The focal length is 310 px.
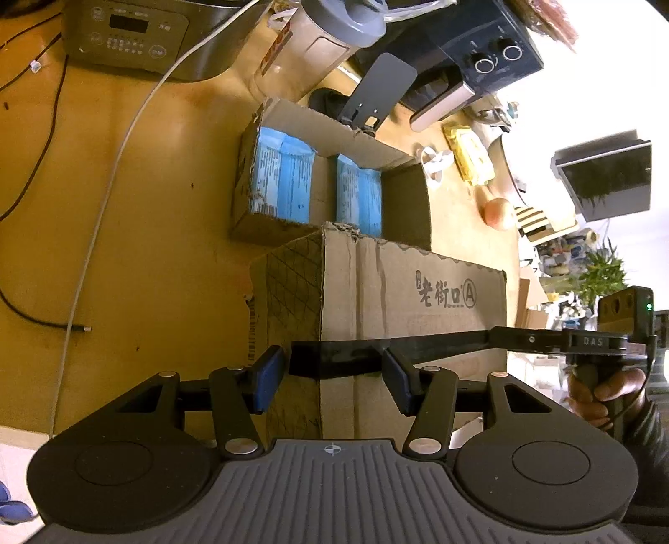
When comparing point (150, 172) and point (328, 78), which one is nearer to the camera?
point (150, 172)

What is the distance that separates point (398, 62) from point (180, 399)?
38.7 cm

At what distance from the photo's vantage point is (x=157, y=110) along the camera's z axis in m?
0.263

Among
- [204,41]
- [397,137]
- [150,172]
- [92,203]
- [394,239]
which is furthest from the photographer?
[397,137]

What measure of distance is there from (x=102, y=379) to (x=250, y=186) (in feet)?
0.723

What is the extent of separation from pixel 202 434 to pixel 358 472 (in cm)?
27.1

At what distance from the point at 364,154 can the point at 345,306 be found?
0.963ft

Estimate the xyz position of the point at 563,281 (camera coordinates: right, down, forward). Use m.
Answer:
(1.454, -0.003, 1.561)

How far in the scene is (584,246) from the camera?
2063mm

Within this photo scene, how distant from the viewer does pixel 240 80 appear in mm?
325

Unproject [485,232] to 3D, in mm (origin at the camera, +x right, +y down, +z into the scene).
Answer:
(344, -111, 633)

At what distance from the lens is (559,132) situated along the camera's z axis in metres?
0.981

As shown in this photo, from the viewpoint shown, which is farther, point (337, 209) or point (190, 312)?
point (337, 209)

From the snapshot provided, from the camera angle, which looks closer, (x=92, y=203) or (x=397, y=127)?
(x=92, y=203)

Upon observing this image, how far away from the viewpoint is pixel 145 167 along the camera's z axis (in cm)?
25.6

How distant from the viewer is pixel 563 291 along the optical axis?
1.568 metres

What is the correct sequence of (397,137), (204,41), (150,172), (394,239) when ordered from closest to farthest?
(204,41) → (150,172) → (394,239) → (397,137)

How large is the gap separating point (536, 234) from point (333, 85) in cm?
100.1

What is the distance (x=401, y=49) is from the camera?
380 millimetres

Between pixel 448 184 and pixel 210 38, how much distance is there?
19.65 inches

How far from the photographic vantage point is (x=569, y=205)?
2.635 feet

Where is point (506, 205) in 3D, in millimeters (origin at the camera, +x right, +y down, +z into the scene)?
(379, -167, 588)

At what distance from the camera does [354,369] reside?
0.453 ft
